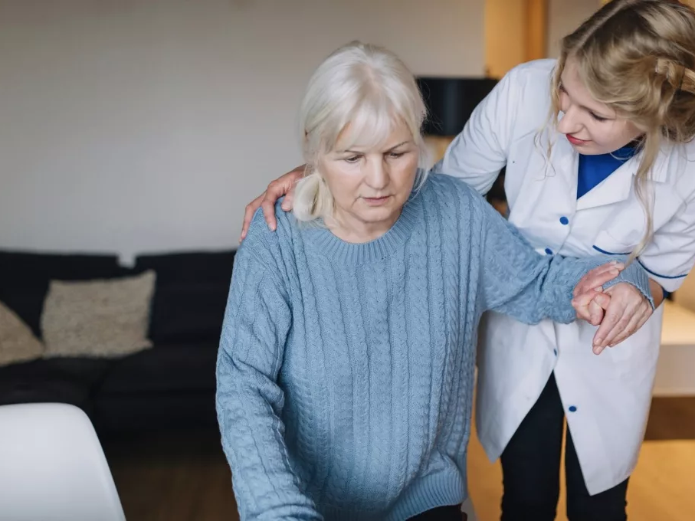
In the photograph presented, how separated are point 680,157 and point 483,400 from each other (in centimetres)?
70

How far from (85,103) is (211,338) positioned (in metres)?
1.39

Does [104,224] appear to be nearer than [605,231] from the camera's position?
No

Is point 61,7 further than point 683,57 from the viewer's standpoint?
Yes

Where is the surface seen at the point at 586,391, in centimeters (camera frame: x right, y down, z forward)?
(52, 29, 183)

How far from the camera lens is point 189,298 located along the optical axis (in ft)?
13.0

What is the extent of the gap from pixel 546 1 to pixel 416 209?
5586 millimetres

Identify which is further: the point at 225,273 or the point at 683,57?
the point at 225,273

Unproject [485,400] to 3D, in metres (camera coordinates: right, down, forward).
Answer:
(0.32, 0.33, 1.96)

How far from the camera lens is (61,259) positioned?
408 centimetres

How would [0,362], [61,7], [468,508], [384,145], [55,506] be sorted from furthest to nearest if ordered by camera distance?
[61,7]
[0,362]
[468,508]
[55,506]
[384,145]

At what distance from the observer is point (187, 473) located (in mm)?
3414

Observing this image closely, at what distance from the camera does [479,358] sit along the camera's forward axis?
200 centimetres

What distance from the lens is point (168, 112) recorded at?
14.1ft

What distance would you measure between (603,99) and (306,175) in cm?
52

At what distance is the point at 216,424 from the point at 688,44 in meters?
2.54

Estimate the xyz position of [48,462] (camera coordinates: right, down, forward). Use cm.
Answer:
(-58, 39, 161)

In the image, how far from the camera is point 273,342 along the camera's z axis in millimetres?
1375

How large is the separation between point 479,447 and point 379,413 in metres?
2.32

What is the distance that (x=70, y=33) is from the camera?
4.19 meters

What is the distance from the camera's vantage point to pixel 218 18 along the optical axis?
4.24m

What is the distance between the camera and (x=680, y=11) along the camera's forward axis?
142cm

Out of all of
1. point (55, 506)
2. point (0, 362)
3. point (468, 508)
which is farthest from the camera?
point (0, 362)
